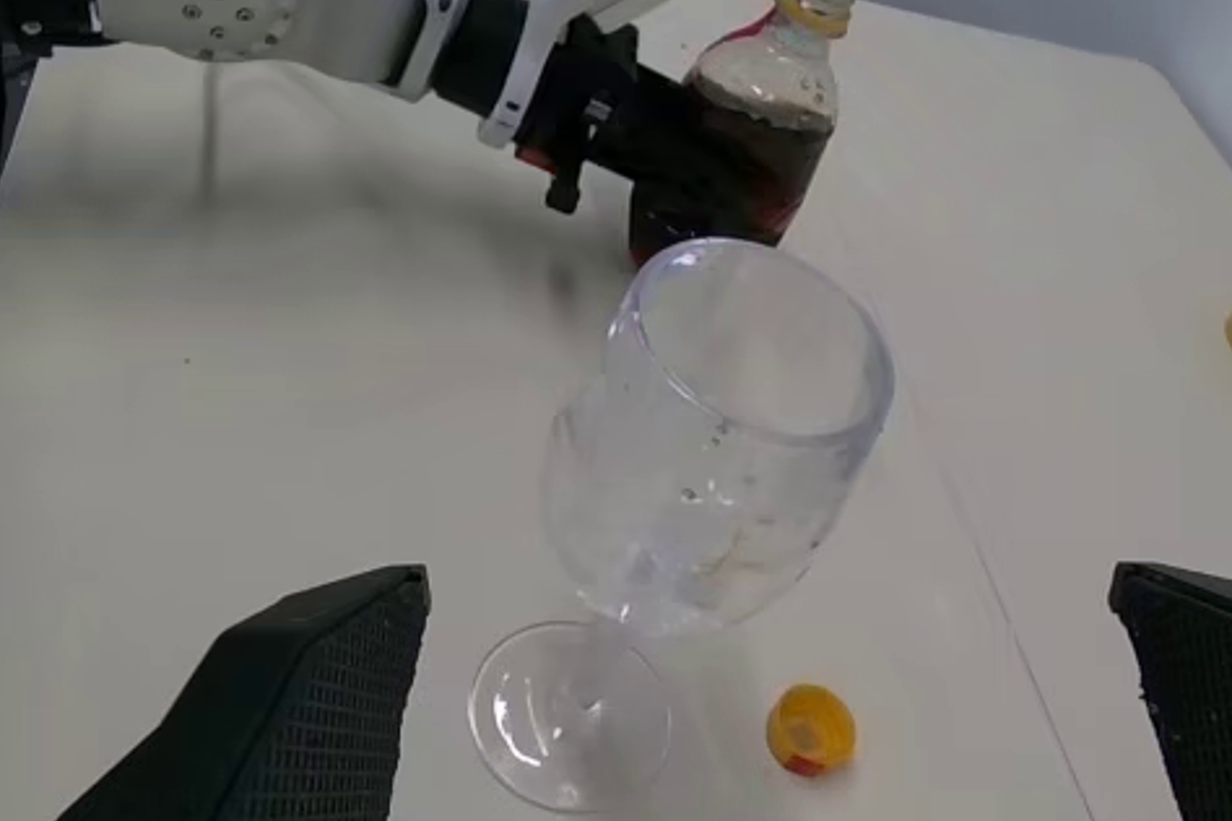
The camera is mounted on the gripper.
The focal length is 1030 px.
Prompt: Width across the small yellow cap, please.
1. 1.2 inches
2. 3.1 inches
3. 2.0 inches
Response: 1

